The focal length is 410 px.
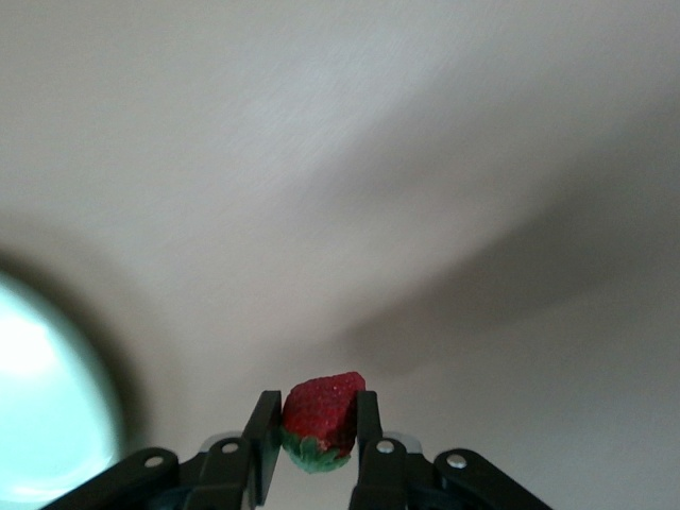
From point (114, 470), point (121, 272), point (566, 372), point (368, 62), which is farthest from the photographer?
point (121, 272)

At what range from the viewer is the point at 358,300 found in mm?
199

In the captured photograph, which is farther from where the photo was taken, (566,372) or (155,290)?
(155,290)

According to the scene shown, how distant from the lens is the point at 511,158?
6.65 inches

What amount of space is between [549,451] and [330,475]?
4.62 inches

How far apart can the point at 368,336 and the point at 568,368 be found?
3.73 inches

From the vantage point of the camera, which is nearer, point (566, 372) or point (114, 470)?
point (114, 470)

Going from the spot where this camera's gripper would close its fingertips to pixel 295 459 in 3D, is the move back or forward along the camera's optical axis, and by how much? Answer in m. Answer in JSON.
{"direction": "back", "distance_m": 0.023}

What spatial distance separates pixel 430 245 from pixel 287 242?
67 millimetres

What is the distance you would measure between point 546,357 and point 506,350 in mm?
19

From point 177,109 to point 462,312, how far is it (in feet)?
0.53

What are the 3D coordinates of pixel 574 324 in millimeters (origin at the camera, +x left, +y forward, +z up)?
(-104, 184, -29)

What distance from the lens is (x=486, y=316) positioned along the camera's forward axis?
0.625 feet

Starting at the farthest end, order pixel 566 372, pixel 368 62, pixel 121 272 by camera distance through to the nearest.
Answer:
pixel 121 272, pixel 566 372, pixel 368 62

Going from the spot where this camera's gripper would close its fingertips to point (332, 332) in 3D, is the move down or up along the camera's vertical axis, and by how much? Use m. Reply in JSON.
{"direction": "up", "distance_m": 0.026}

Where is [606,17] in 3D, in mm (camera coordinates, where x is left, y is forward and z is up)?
(-96, 150, 89)

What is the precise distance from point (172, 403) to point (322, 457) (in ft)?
0.45

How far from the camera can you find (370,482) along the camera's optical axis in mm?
96

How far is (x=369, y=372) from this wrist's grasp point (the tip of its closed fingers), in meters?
0.05

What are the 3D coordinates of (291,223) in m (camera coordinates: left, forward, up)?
(0.024, 0.193, 0.017)

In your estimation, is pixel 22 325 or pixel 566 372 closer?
pixel 566 372

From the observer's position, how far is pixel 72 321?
23.0cm

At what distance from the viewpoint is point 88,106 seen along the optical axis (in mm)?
193

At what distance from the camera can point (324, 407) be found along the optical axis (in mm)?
145

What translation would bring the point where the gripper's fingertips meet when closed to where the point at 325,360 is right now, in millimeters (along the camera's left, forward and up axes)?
(-1, 47, 10)

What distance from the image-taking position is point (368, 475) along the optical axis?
0.10 metres

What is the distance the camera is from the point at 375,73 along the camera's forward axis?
0.17 m
